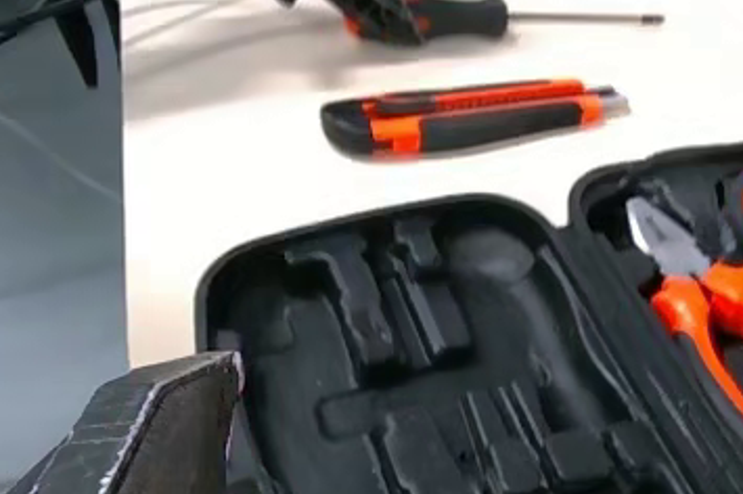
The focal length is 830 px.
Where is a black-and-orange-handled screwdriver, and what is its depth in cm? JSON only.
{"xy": [402, 124], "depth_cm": 38.8}
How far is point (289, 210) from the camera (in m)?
0.368
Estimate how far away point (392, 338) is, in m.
0.298
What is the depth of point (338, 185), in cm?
37.9
